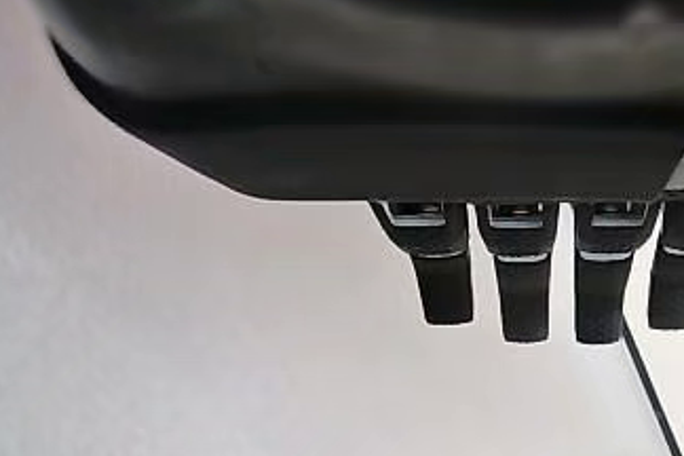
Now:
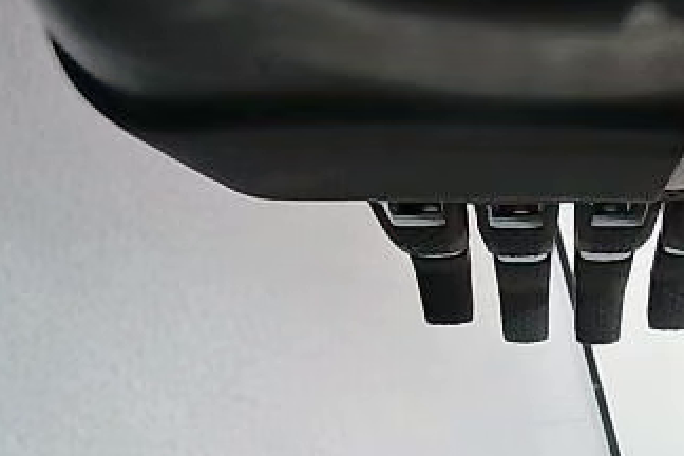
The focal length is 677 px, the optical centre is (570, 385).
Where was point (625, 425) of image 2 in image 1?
out of view
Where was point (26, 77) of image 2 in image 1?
[118, 167]
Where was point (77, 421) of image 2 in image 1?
out of view
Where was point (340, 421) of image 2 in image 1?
out of view
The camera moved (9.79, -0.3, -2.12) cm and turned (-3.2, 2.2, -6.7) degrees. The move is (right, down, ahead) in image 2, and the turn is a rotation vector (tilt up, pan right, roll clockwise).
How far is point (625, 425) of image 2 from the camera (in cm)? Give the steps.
Match in image 1: out of view, so can't triangulate
Depth ≈ 185.9 cm
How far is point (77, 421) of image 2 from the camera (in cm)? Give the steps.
Match in image 1: out of view, so can't triangulate
Depth ≈ 67.6 cm
